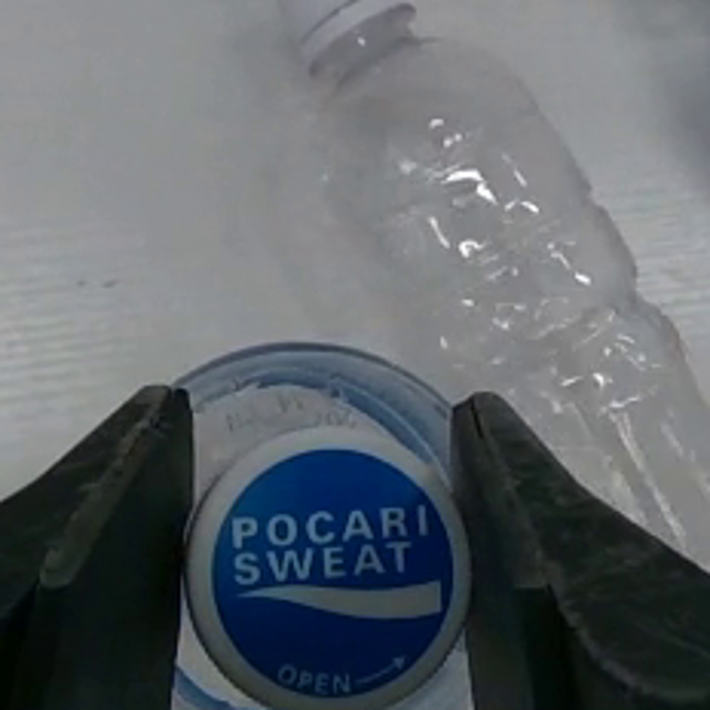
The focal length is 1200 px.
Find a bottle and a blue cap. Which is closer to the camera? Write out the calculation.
Bottle: pixel (460, 191), depth ≈ 34.1 cm
Blue cap: pixel (328, 549), depth ≈ 11.7 cm
Compare the depths: 11.7 < 34.1
Closer to the camera: blue cap
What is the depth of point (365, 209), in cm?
34.0
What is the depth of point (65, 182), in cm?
32.3
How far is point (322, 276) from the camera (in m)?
0.335
